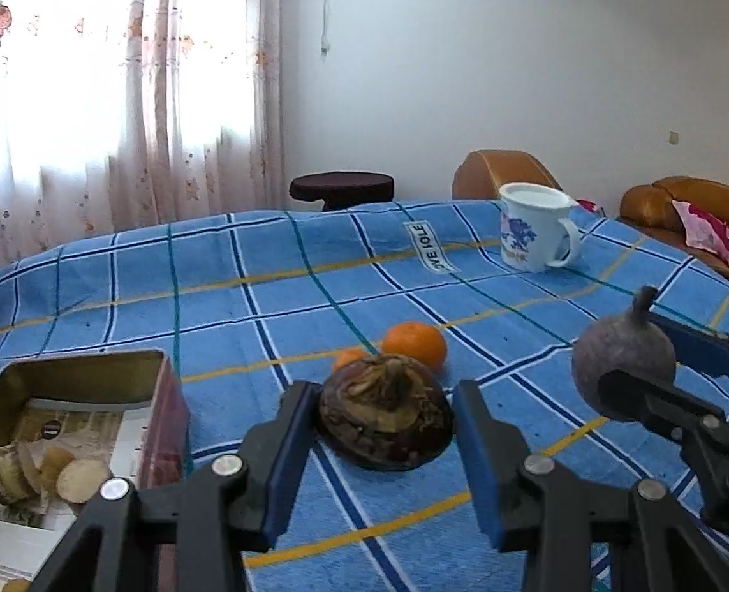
What's the depth to point (132,386)? Round it.
Answer:
Point (132,386) sits about 9 in away.
Is point (127,108) at a shallower depth than point (147,504)? Yes or no?
Answer:
no
Quick one: depth of point (402,301)? Round it.
Answer:
15 in.
How much distance separates the camera from point (222,393)? Round it.
Answer:
Roughly 10 in.
Given point (498,166) and point (568,171), return the one closer to the camera.
Answer:
Point (498,166) sits closer.
